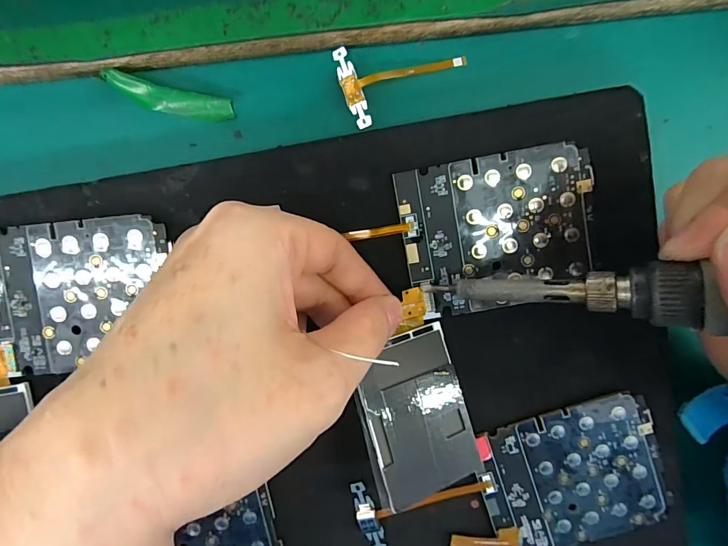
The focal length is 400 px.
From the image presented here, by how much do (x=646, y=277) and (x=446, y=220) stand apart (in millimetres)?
68

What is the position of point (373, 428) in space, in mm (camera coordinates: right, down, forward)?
(3, 57, 156)

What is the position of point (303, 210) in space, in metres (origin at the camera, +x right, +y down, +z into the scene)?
(-0.025, -0.026, 0.164)

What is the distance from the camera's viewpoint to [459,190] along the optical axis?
16.4cm

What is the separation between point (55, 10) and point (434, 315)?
198 millimetres

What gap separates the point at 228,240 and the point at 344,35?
10.8 centimetres

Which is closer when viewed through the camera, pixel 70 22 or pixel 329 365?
pixel 329 365

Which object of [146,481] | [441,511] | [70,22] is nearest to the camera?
[146,481]

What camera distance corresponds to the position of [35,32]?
150 millimetres

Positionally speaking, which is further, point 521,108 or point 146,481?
point 521,108

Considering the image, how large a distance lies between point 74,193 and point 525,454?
221mm

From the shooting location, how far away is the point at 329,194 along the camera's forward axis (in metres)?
0.165

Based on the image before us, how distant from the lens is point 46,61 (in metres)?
0.153

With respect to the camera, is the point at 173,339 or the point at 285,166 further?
the point at 285,166

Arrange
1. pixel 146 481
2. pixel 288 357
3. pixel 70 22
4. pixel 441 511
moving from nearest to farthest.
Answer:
1. pixel 146 481
2. pixel 288 357
3. pixel 70 22
4. pixel 441 511

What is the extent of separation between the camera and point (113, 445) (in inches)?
3.39

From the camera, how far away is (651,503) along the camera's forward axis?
0.190 m

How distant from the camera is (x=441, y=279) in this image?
0.170 metres

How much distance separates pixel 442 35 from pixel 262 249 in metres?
0.128

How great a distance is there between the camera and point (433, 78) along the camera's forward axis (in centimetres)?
18.1

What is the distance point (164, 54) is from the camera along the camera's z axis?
16.0 cm

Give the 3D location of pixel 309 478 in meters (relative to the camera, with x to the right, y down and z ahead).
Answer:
(-0.025, 0.091, 0.185)

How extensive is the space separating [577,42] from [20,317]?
27.1 cm
